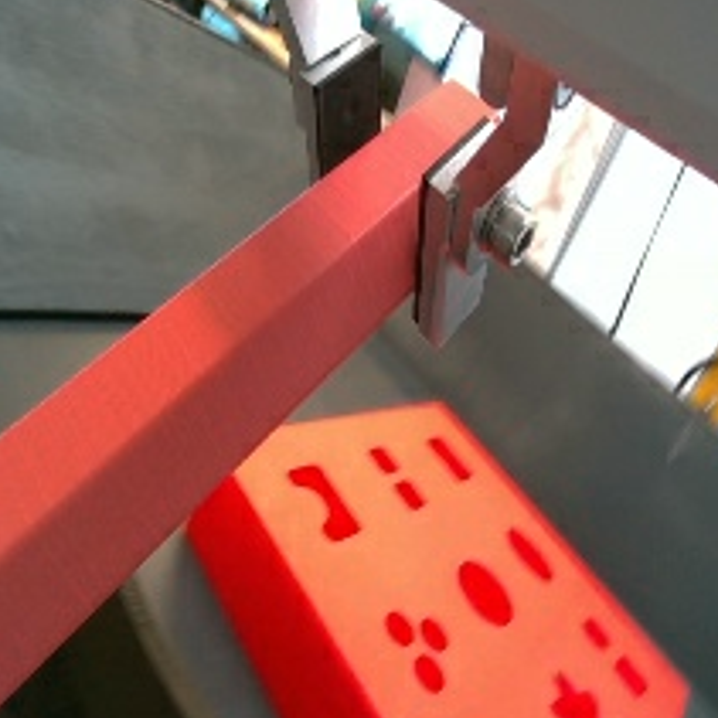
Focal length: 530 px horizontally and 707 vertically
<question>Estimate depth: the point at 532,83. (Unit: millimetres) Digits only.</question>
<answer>100</answer>
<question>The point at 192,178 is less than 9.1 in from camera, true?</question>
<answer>No.</answer>
